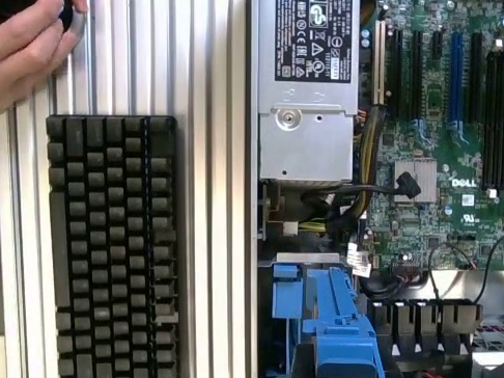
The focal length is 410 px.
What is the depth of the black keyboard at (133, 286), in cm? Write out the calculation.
True span: about 12.1 cm
Endpoints: (55, 288), (177, 286)
Span in pixels = sqrt((177 - 55)^2 + (288 - 286)^2) = 122 px
Depth = focal length * true span / span in pixels = 410 * 12.1 / 122 = 40.7 cm
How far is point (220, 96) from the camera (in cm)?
43.0
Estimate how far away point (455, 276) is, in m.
0.454
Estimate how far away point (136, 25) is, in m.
0.420
